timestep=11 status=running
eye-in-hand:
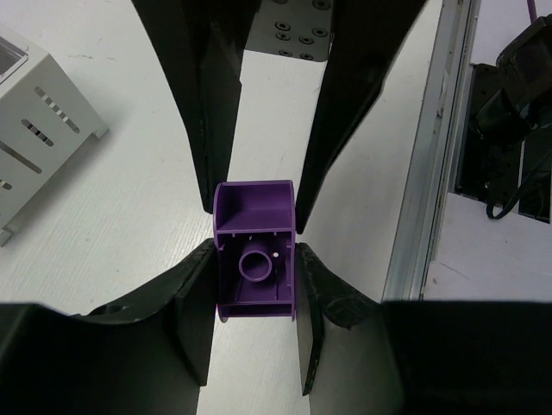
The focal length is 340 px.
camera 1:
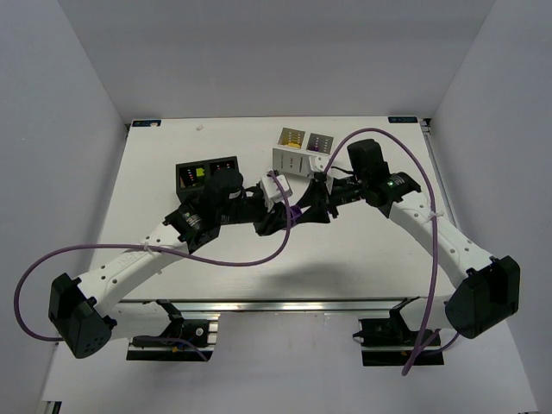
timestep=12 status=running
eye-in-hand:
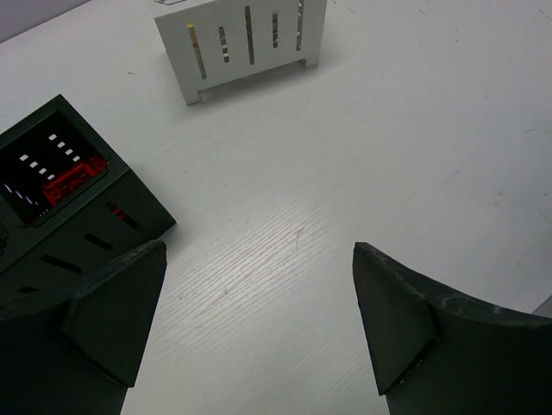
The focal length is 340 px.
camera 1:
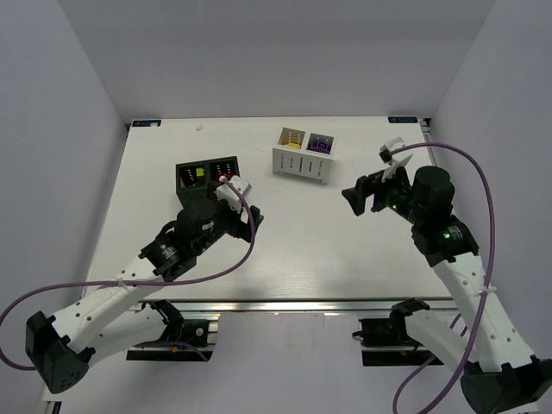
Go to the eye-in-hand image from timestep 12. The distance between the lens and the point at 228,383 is 13 inches.
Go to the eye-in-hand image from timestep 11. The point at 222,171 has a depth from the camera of 6 inches.
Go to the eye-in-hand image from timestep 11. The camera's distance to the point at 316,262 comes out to 4 inches.
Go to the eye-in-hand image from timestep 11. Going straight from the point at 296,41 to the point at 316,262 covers 4 inches.
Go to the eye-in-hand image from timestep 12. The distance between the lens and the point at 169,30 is 13 inches.
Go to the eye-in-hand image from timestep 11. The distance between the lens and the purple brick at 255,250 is 5 inches.
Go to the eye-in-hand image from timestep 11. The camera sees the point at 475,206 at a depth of 16 inches.
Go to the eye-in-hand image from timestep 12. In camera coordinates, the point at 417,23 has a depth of 19 inches.
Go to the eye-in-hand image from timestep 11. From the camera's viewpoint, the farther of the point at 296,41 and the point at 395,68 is the point at 395,68.
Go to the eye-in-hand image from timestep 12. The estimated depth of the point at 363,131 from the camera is 17 inches.
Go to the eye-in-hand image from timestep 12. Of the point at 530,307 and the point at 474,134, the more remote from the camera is the point at 474,134.
